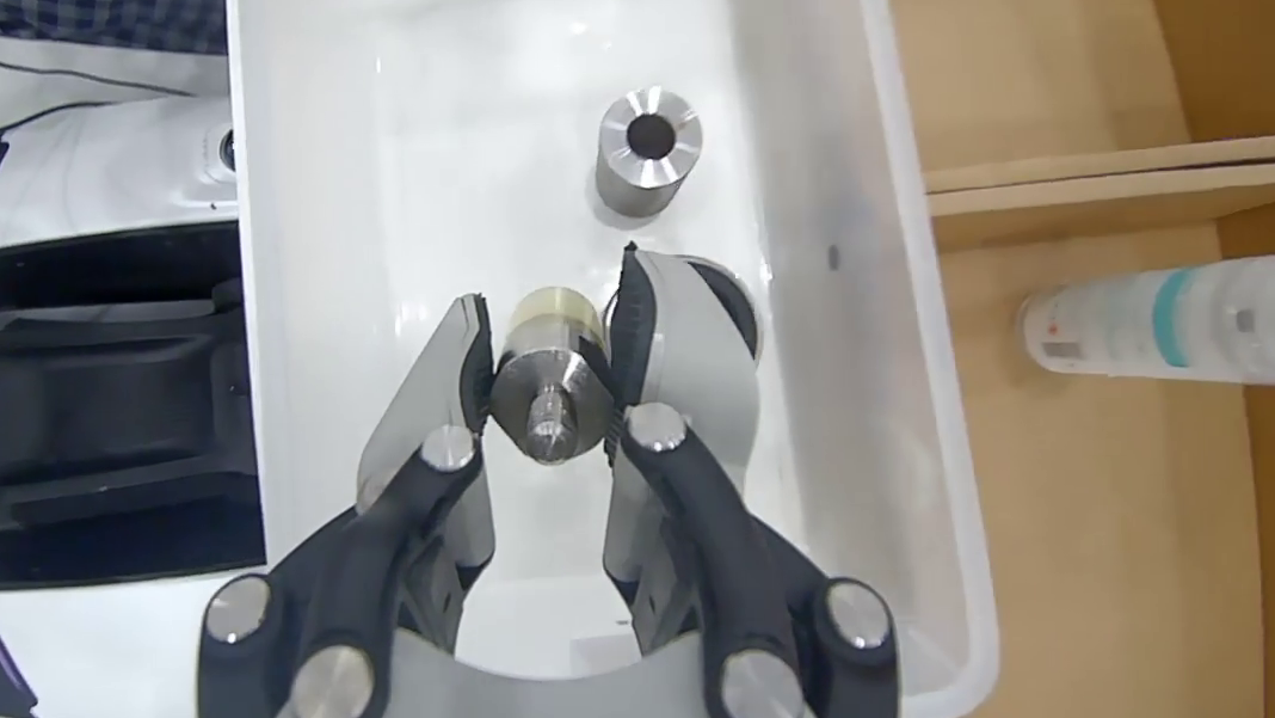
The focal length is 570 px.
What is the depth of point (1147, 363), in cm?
18.5
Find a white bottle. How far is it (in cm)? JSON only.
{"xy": [1168, 314], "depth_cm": 17.3}
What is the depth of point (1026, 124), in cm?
25.3
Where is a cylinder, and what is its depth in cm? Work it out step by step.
Position in the image: (647, 135)
Endpoints: (600, 123), (684, 179)
Span in pixels = sqrt((684 - 600)^2 + (179 - 123)^2) = 101 px
True span ≈ 3.7 cm
Depth = focal length * true span / span in pixels = 570 * 3.7 / 101 = 20.9 cm
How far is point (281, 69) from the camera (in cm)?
19.1
